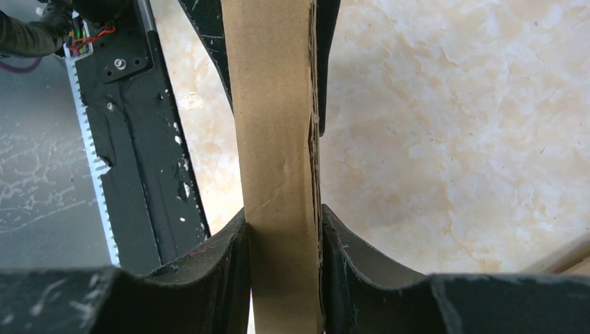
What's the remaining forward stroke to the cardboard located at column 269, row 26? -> Approximately 18 mm
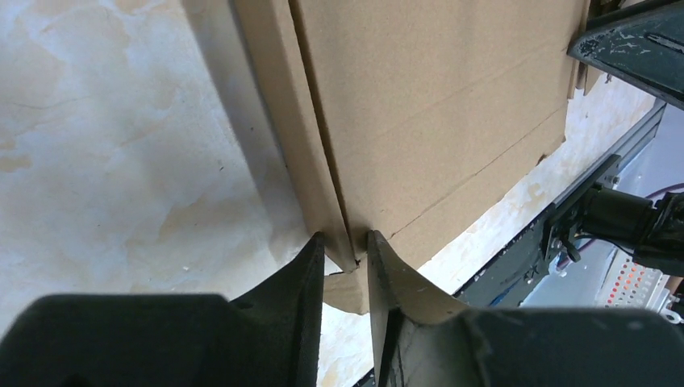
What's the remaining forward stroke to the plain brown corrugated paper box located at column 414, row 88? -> Approximately 44 mm
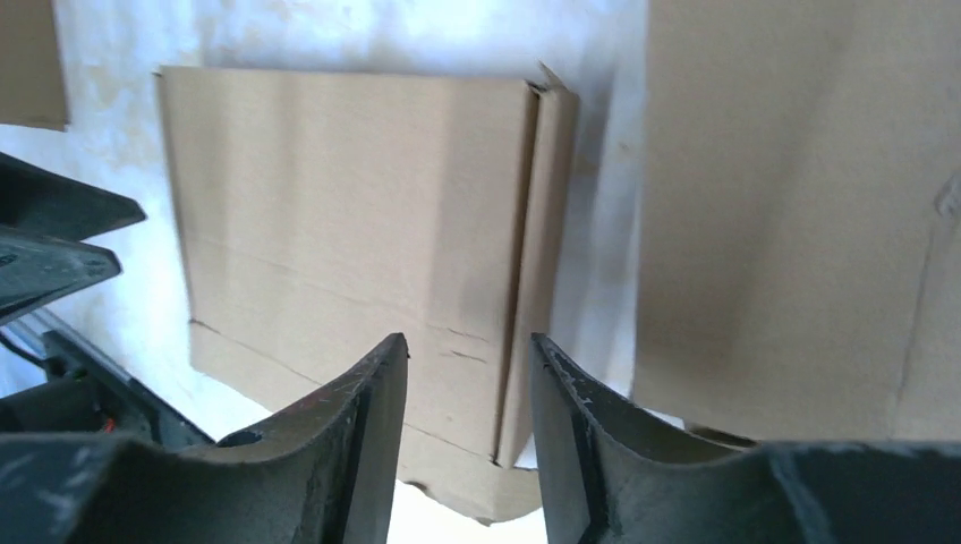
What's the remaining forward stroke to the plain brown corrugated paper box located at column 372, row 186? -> Approximately 59 mm
